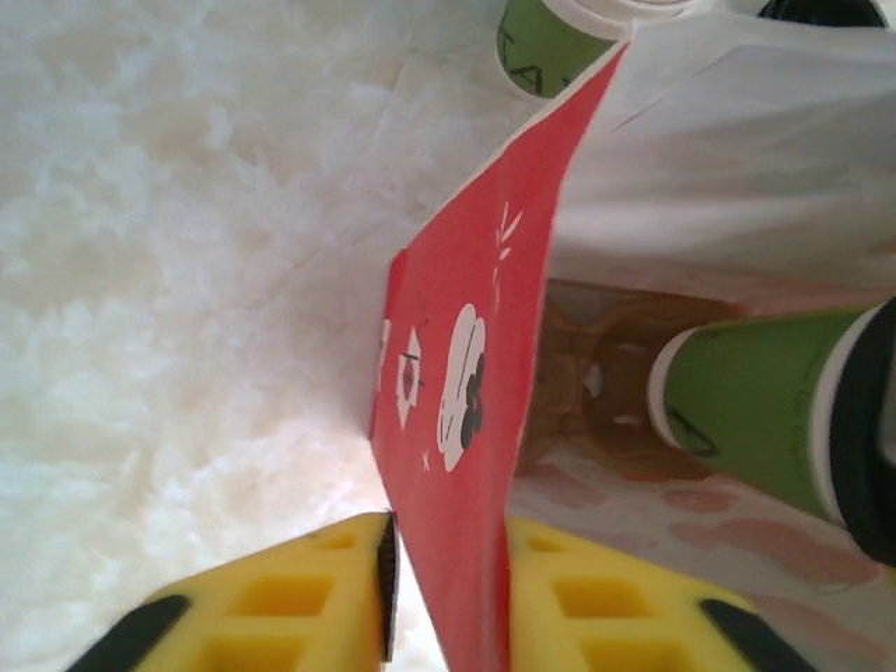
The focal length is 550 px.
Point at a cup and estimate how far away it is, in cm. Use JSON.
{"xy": [773, 399], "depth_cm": 17.1}
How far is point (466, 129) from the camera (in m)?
0.34
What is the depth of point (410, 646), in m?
0.33
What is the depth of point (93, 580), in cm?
30.2
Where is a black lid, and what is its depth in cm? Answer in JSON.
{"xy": [863, 476], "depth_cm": 14.1}
